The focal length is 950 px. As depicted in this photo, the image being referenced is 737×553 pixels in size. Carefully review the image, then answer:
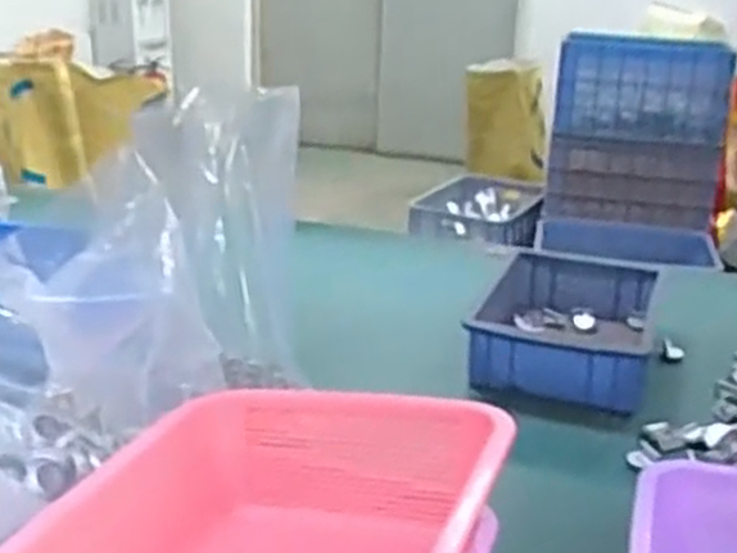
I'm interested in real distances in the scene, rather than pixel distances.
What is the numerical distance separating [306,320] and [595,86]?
5.934ft

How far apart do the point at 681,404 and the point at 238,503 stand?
1.512 ft

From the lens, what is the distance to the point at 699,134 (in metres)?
2.49

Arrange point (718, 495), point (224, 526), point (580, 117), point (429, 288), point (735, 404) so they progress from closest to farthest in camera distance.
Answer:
point (224, 526)
point (718, 495)
point (735, 404)
point (429, 288)
point (580, 117)

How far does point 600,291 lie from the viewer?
103.1 centimetres

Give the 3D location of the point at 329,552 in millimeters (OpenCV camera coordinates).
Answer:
(-23, 165, 565)

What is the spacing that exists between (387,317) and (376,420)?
1.246 feet

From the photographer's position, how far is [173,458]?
60.1cm

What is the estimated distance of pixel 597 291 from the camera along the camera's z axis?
3.388ft

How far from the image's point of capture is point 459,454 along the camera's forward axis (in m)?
0.57

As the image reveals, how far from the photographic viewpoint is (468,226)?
2.77m

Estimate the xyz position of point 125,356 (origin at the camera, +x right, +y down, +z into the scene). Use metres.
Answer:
(-0.164, 0.054, 0.641)

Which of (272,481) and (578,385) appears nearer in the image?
(272,481)

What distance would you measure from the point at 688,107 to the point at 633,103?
151 mm

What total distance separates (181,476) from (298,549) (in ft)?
0.30

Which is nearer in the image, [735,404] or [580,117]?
[735,404]

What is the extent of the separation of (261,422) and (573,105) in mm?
2166

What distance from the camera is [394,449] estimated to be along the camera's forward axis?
0.59m

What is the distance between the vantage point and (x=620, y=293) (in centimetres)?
102.2

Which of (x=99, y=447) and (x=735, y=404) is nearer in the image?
(x=99, y=447)

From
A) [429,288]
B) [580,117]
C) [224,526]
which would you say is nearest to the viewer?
[224,526]

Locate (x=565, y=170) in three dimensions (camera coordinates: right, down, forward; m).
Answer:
(0.567, -0.306, 2.727)

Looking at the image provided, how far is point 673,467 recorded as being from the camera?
0.64 metres
